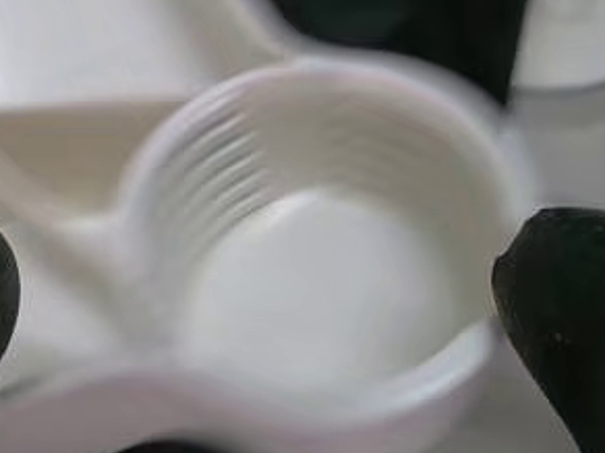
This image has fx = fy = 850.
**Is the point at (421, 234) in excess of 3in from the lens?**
Yes.

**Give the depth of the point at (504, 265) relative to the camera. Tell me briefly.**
I'd estimate 4.3in.

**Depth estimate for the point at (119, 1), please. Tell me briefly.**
That's 7.7in.

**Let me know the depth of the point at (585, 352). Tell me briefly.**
Its depth is about 3.5in.

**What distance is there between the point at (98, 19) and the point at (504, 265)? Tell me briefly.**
Best guess: 4.8in.

